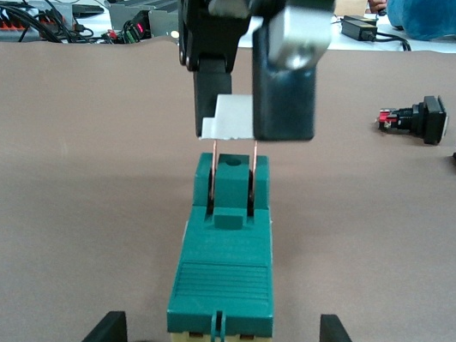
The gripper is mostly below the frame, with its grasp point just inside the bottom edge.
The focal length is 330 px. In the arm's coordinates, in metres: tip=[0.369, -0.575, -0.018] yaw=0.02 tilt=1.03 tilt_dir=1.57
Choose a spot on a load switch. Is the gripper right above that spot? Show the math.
Load switch: pixel (221, 273)
Spot straight below the gripper: (222, 333)
Gap right in the picture ≈ 0.000 m
Gap up in the picture ≈ 0.006 m
Picture right, in the arm's axes = (cos(yaw), sin(yaw)) = (cos(0.02), sin(0.02)) = (1.000, 0.020)
Picture up, in the arm's axes = (-sin(yaw), cos(yaw)) = (-0.020, 1.000)
Move = gap right × picture right + gap up × picture up = 0.000 × (1.000, 0.020) + 0.006 × (-0.020, 1.000) = (0.000, 0.006) m
Target = tip + move = (0.369, -0.575) + (0.000, 0.006) = (0.369, -0.569) m
Length of the move = √(0.000² + 0.006²) = 0.006 m
Lined up (within 0.02 m)? 0.006 < 0.02, so yes
